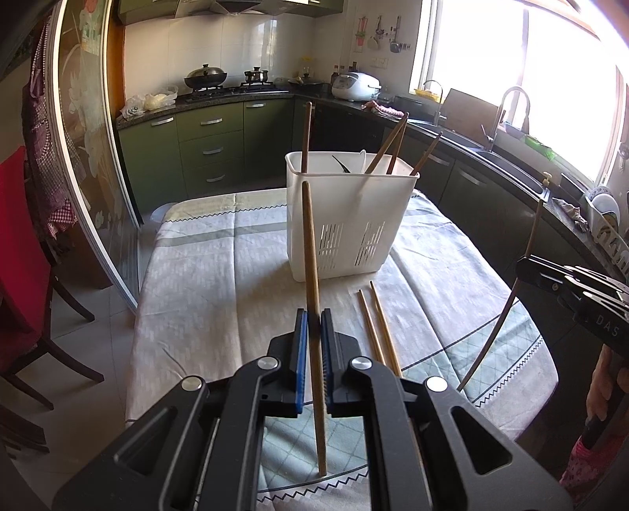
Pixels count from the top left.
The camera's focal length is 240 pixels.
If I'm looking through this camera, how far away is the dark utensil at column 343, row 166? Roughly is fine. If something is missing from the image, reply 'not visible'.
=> About 11 inches.
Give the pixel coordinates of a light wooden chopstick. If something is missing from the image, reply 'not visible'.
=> column 313, row 299
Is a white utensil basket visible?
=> Yes.
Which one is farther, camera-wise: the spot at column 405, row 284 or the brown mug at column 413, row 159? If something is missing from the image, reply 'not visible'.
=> not visible
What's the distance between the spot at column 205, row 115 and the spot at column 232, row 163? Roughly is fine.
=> About 17 inches.
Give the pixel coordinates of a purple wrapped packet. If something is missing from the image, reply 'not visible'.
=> not visible
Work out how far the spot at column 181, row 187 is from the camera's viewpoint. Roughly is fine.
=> About 59 inches.
